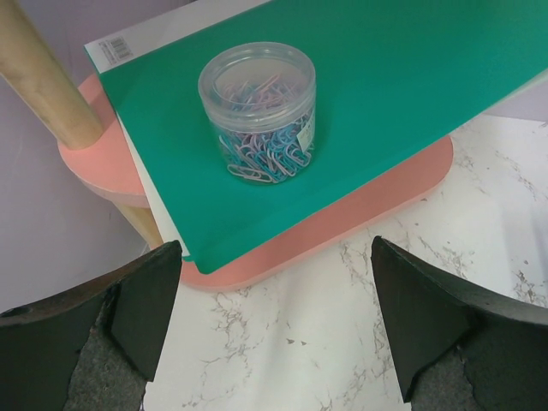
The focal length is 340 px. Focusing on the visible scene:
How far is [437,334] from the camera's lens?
8.8 cm

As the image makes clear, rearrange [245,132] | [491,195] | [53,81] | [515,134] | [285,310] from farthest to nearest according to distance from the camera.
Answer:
1. [515,134]
2. [491,195]
3. [285,310]
4. [53,81]
5. [245,132]

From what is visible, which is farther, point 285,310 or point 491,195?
point 491,195

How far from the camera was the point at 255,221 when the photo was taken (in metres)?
0.18

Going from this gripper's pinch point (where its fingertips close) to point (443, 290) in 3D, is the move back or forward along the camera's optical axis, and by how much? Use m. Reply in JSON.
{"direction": "back", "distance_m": 0.061}

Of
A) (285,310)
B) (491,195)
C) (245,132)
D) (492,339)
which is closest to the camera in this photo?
(492,339)

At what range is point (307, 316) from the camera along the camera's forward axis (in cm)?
34.8

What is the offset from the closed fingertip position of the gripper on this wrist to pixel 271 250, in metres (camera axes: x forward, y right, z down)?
(0.212, -0.006, 0.028)

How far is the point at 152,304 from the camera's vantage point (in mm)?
115

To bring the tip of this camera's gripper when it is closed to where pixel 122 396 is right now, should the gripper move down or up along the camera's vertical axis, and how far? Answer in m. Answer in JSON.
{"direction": "down", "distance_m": 0.035}

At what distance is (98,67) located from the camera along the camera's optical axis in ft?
0.87

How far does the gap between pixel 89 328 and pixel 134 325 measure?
0.96 inches

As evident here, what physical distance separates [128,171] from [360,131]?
151mm

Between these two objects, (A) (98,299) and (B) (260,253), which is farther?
(B) (260,253)

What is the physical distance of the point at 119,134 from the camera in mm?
236

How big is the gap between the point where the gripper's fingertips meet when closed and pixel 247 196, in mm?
53

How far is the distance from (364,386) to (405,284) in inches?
9.72

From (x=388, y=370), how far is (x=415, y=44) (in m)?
0.28

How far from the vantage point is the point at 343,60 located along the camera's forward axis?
0.804ft

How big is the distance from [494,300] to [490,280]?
0.33 metres

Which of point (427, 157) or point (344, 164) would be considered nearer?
point (344, 164)

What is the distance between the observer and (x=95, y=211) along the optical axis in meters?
0.36

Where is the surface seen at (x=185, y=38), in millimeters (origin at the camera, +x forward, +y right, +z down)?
(278, -78, -140)

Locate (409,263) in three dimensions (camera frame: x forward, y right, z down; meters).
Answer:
(0.111, 0.044, 0.019)

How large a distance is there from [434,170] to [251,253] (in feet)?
0.78

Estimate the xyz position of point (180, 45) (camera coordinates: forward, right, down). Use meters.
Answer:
(0.274, -0.081, -0.133)

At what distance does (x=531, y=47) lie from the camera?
226 millimetres
